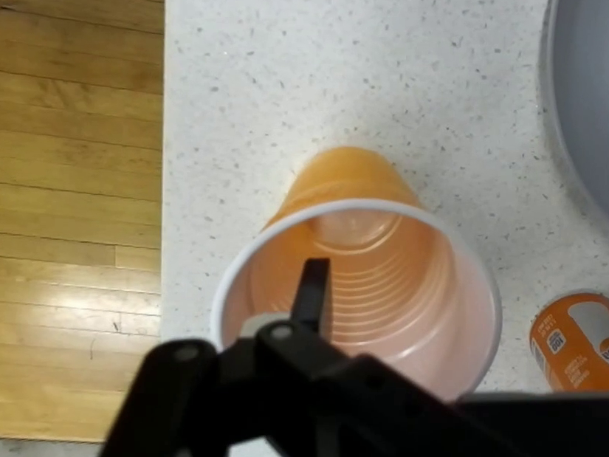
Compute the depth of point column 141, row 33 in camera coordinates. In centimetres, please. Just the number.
107.8
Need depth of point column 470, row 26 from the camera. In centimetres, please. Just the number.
24.1
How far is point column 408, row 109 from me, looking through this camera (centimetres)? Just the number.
25.8
